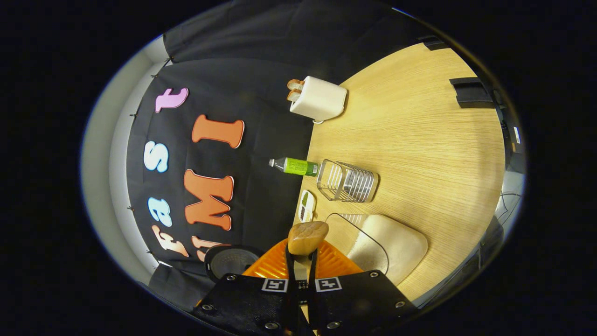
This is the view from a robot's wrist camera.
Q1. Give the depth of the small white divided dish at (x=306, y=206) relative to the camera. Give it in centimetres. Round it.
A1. 63 centimetres

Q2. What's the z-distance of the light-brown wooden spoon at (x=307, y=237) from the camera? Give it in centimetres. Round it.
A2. 11 centimetres

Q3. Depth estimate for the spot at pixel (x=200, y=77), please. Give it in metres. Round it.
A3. 0.57 metres

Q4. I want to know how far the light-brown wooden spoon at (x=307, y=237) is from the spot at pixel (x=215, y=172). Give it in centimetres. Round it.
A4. 75 centimetres

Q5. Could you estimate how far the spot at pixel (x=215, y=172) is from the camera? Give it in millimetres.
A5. 702 millimetres

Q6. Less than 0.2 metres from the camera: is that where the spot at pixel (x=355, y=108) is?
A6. nope

